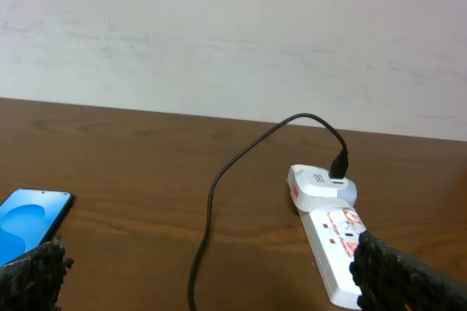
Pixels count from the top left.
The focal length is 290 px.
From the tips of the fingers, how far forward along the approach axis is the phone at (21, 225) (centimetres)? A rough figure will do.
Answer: 18 cm
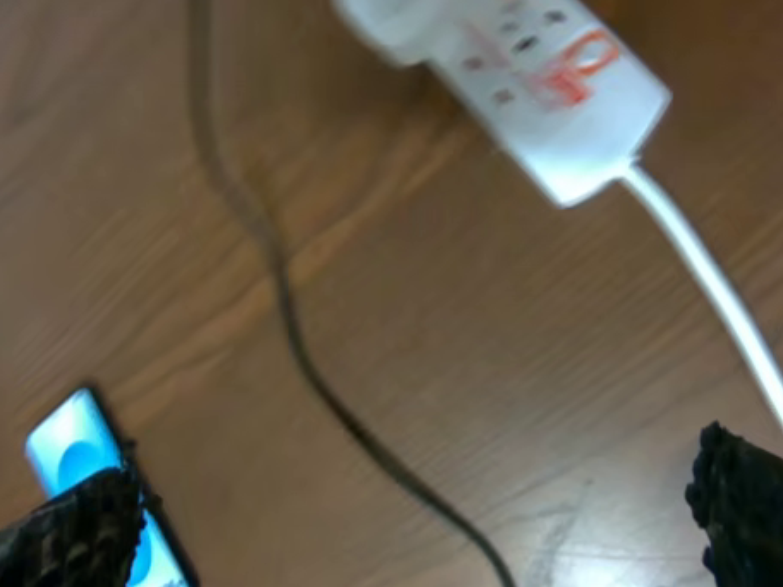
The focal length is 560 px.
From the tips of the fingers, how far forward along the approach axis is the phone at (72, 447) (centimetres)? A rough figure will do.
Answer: 22 cm
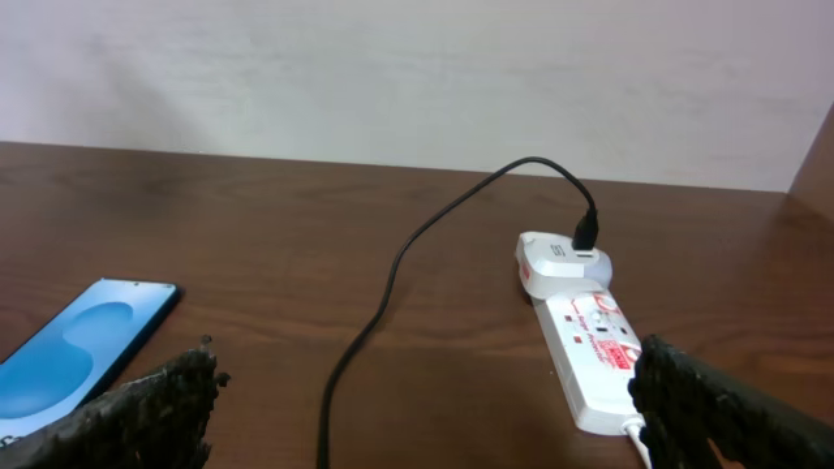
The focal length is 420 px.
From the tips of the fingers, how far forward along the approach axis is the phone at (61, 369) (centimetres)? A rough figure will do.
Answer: 14 cm
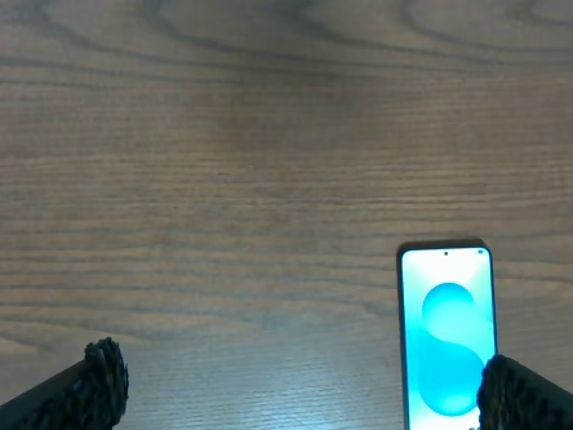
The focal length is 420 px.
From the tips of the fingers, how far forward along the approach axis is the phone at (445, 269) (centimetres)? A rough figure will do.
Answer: 21 cm
